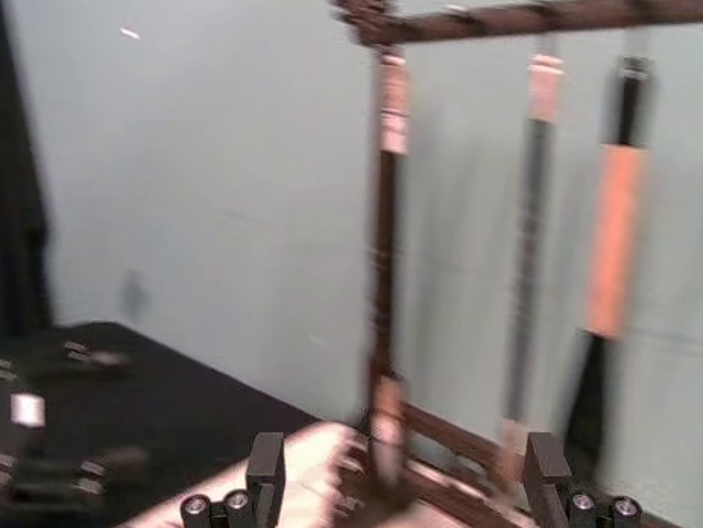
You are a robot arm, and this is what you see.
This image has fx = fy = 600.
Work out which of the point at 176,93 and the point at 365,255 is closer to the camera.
The point at 365,255
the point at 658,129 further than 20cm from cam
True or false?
True
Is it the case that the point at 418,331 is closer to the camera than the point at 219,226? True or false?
True
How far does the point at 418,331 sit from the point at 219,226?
26.6cm
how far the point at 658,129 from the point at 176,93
49.2cm
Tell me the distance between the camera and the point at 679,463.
36.1cm
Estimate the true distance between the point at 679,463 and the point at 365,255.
27.8cm
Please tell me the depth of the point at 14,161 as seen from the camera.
86.6cm
